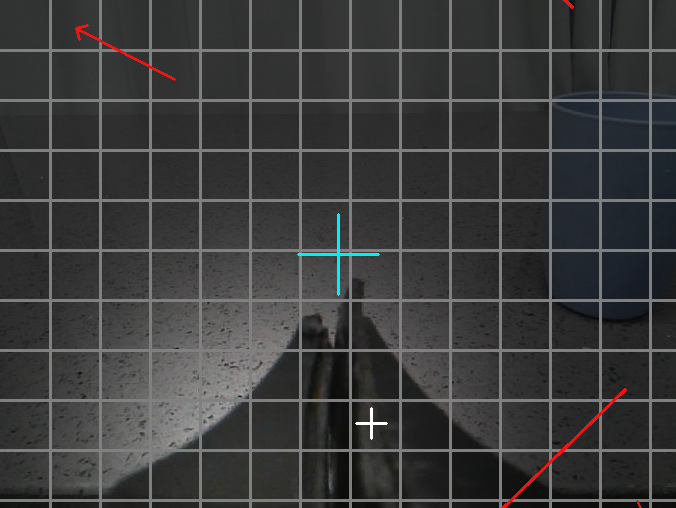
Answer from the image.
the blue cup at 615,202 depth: 24.5 cm
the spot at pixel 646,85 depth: 74.5 cm
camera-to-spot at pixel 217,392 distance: 23.7 cm
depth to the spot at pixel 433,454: 6.8 cm
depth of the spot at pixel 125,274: 33.7 cm
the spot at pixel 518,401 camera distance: 22.8 cm
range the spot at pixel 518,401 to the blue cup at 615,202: 10.0 cm
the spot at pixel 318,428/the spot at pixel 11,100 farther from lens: the spot at pixel 11,100
